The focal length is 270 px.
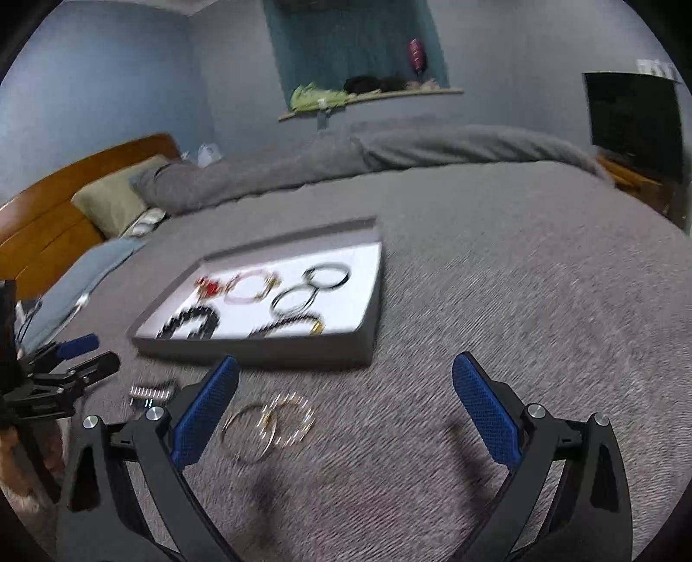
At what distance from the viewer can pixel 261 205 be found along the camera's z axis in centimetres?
69.0

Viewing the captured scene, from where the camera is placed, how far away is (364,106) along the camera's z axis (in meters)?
1.888

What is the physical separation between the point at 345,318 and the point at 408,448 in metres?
0.126

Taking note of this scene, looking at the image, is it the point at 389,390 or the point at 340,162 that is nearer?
the point at 389,390

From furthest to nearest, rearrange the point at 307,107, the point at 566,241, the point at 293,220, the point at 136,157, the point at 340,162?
1. the point at 307,107
2. the point at 136,157
3. the point at 340,162
4. the point at 293,220
5. the point at 566,241

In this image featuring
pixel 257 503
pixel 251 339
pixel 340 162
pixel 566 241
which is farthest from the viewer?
pixel 340 162

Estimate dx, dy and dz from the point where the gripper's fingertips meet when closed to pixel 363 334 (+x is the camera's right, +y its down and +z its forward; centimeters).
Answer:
(1.2, -0.5, 3.4)

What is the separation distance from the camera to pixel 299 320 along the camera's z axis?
0.786 ft

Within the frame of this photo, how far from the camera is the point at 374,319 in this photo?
0.646 feet

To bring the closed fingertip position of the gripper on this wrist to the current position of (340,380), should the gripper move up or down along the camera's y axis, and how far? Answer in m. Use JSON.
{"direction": "down", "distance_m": 0.028}

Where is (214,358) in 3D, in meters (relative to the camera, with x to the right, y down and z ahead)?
(-0.111, 0.065, 0.206)

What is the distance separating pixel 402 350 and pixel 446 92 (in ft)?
7.832

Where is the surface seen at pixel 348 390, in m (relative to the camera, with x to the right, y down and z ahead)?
(0.004, 0.068, 0.162)

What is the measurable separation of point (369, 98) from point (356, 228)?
213.5 cm

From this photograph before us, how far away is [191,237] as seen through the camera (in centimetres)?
63.6

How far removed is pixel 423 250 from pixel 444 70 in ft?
7.512

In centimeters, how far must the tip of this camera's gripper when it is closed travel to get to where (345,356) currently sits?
4.7

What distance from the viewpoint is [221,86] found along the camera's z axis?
1829 millimetres

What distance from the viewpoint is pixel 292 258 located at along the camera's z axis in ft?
1.172

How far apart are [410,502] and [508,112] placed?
8.673 feet

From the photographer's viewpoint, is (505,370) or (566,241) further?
(566,241)

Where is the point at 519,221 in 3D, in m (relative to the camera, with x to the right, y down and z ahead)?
(0.244, -0.086, 0.301)

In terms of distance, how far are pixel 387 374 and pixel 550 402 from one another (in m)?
0.111

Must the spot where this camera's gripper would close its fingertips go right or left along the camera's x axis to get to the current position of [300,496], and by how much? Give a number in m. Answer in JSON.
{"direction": "left", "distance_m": 0.024}

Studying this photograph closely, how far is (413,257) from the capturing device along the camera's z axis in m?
0.288

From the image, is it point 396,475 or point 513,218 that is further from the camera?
point 513,218

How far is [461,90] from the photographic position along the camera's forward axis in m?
1.636
